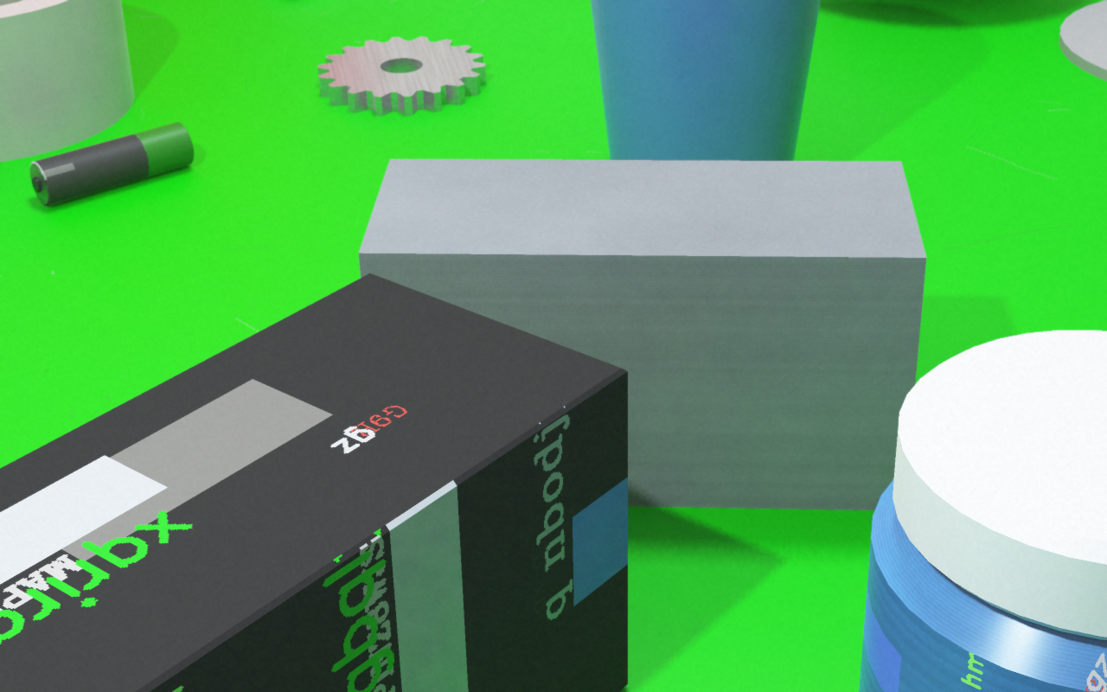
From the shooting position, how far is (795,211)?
0.409 meters

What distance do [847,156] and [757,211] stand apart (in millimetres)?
193

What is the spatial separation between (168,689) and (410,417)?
7.5 centimetres

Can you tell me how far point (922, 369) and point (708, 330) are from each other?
9.8cm

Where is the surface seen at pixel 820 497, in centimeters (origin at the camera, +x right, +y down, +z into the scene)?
(6.1, 3.5, 41.9)

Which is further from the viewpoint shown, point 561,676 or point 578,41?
point 578,41

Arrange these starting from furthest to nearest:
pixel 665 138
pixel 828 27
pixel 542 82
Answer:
pixel 828 27 → pixel 542 82 → pixel 665 138

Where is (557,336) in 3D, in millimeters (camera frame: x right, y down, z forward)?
(1, -2, 402)

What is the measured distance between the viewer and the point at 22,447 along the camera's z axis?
45.1 cm

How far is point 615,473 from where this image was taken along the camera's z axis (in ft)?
1.113

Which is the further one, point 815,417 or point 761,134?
point 761,134

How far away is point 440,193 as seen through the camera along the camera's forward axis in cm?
42.1

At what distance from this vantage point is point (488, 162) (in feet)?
1.430

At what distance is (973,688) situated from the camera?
243 millimetres

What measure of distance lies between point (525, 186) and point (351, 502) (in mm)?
144

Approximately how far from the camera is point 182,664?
262 millimetres

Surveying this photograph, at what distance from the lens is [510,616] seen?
326 millimetres

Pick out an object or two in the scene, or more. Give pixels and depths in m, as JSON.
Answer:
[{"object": "battery", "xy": [111, 163], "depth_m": 0.575}]
